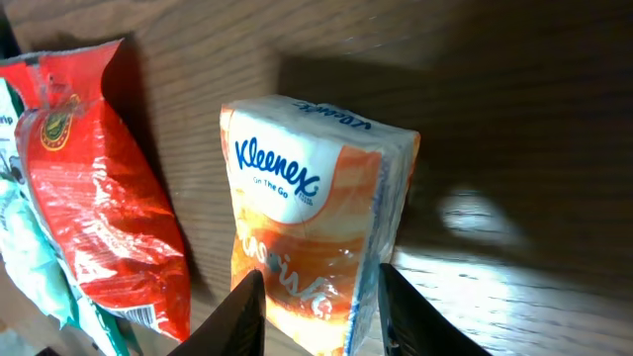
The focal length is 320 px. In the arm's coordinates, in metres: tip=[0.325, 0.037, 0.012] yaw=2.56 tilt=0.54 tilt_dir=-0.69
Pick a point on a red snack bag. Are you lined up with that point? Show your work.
Red snack bag: at (97, 196)
Going straight down, the gripper lands at: (312, 294)
Offset right in the image ≈ -0.117 m
Offset up in the image ≈ 0.005 m
Image right, in the arm's axes = (cos(yaw), sin(yaw)) = (cos(2.56), sin(2.56)) = (-0.836, 0.549)
Image up, in the arm's axes = (-sin(yaw), cos(yaw)) = (-0.549, -0.836)
Move = offset right · image right + offset up · image up = -0.117 · (-0.836, 0.549) + 0.005 · (-0.549, -0.836) = (0.095, -0.068) m
Goal = tip + move = (0.325, 0.037) + (0.095, -0.068) = (0.420, -0.031) m
Distance to move = √(0.095² + (-0.068)²) = 0.117 m
Lined up (within 0.02 m)? 0.117 ≥ 0.02, so no
